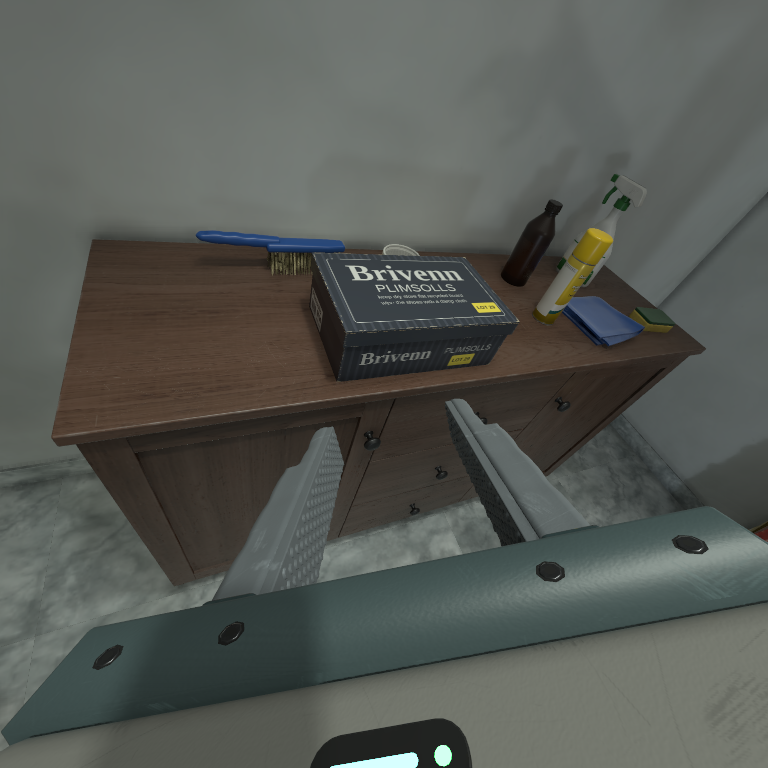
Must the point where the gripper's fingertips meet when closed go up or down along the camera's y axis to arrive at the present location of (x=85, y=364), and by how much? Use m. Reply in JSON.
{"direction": "up", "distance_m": 0.055}

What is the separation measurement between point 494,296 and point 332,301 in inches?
12.22

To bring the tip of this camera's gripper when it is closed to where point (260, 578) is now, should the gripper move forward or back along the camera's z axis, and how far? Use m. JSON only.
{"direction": "back", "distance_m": 0.111}

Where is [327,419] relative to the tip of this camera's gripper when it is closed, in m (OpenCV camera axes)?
(-0.102, 0.033, 0.422)

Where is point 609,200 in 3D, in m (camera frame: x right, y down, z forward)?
(0.671, -0.546, 1.088)

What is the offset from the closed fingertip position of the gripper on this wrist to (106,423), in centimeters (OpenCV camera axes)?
(-35.3, 2.2, 25.2)

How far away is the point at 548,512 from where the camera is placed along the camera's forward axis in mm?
94

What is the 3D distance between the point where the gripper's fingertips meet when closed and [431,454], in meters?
0.727

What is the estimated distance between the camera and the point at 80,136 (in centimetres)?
58.4

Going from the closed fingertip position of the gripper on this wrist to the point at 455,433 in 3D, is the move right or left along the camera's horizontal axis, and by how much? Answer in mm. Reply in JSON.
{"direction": "right", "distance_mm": 30}

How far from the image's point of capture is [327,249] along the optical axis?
0.757 m

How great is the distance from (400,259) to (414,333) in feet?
0.646

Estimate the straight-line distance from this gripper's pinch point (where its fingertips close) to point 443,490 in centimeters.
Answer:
103.2

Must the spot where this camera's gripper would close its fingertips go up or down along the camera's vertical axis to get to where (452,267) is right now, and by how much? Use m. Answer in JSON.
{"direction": "up", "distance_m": 0.255}

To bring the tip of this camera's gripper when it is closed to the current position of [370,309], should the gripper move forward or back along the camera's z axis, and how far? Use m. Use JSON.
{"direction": "forward", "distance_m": 0.352}

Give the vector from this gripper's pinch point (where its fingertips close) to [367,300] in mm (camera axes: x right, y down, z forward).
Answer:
(-31, -158, 366)

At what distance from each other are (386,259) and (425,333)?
189mm

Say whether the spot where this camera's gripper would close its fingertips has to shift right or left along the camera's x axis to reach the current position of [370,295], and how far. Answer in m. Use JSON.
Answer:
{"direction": "left", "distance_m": 0.027}

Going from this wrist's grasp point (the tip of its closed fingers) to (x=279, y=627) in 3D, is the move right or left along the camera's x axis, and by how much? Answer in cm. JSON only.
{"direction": "left", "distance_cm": 2.4}

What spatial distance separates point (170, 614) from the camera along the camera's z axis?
7.5cm
